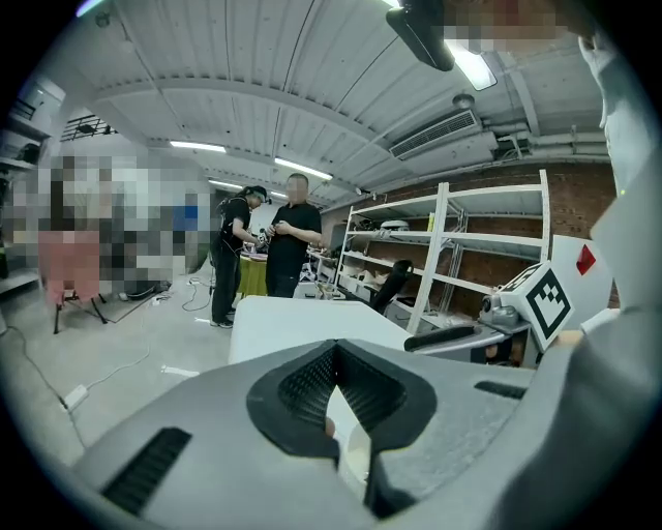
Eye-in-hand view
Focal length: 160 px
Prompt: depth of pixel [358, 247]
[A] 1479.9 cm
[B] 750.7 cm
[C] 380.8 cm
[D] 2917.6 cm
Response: C

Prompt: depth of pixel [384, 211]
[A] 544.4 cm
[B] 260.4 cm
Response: B

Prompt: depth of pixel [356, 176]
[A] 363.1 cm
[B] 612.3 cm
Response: A

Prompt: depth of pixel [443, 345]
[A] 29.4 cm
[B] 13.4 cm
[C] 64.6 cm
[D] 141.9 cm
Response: B

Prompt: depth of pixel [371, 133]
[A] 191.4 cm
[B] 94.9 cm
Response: A

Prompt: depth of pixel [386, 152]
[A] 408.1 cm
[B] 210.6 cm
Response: B

